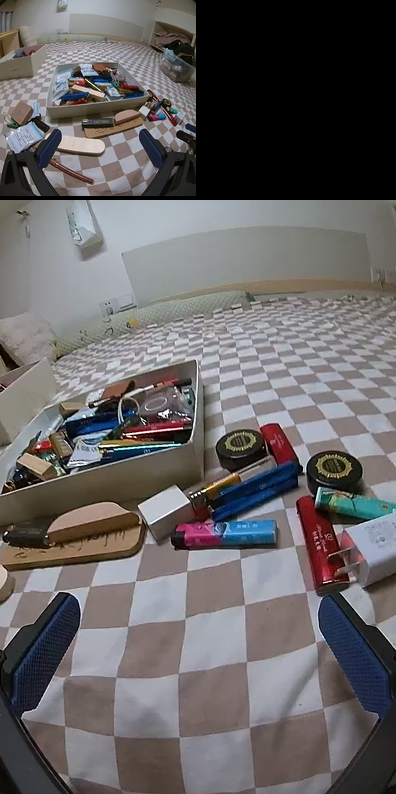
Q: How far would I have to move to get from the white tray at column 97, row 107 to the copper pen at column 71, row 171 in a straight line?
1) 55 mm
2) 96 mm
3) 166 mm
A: 3
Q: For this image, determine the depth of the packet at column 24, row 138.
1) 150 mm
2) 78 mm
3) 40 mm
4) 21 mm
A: 1
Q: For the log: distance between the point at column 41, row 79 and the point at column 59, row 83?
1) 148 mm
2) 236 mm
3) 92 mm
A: 1
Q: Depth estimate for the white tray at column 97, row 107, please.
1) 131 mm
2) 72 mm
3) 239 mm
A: 3
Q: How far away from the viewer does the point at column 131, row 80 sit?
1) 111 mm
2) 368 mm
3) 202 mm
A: 2
